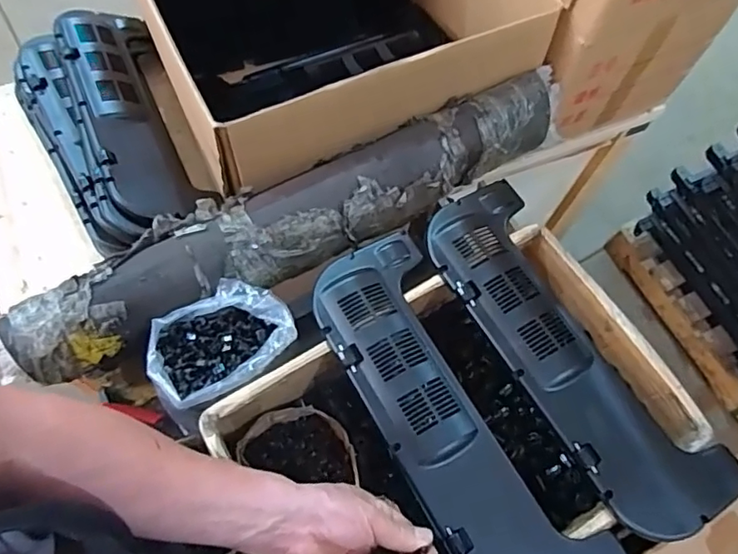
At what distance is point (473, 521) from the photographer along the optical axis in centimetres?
59.5

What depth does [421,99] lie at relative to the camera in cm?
82.5

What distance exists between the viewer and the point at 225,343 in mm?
710

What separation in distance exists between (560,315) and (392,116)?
0.37m

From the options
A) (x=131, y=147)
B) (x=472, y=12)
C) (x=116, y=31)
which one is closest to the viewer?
(x=131, y=147)

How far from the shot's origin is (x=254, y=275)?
0.74 metres

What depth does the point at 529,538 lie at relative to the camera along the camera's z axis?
0.59 meters

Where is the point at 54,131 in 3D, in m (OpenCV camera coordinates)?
(-0.519, -0.241, 0.922)

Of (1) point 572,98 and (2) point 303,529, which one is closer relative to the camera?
(2) point 303,529

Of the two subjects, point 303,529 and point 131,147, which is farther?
point 131,147

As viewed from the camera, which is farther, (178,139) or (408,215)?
(178,139)

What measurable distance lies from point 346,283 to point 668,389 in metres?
0.42

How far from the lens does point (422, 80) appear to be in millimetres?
792

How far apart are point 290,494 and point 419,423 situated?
0.19 metres

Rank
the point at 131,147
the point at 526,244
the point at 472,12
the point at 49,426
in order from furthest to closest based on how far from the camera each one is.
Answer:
the point at 472,12 > the point at 131,147 > the point at 526,244 > the point at 49,426

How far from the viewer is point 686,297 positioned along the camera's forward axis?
1580 millimetres

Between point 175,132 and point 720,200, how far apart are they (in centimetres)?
127.1

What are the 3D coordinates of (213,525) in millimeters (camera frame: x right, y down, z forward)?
(-132, 210, 467)

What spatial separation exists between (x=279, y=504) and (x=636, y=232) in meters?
1.49

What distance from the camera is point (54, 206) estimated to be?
0.96m

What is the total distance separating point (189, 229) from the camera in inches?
28.82

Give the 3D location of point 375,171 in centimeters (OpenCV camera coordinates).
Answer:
(0.9, -14.8, 79.1)

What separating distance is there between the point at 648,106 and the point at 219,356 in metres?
0.94
